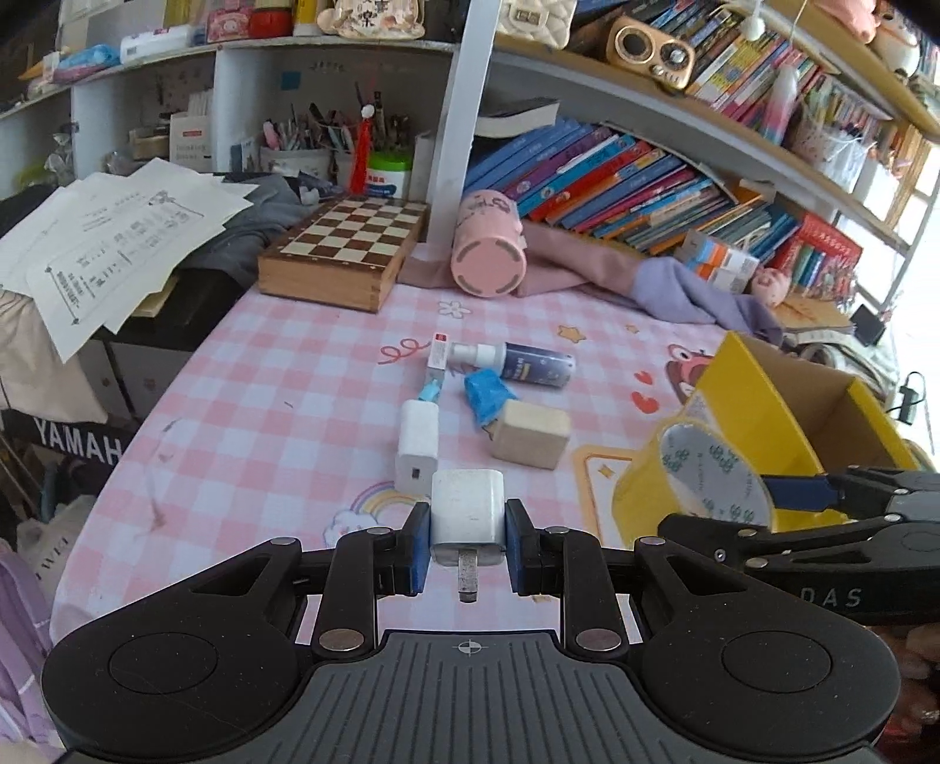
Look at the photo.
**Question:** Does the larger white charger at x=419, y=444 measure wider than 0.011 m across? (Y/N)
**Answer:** Y

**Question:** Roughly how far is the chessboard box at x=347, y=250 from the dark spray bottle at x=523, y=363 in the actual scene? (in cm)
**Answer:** 24.0 cm

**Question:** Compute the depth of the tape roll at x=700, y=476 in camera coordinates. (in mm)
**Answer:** 237 mm

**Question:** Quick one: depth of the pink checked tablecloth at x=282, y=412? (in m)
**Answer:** 0.336 m

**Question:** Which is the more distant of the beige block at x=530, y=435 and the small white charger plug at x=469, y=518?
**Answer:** The beige block

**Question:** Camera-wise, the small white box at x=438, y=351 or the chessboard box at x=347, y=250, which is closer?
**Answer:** The small white box

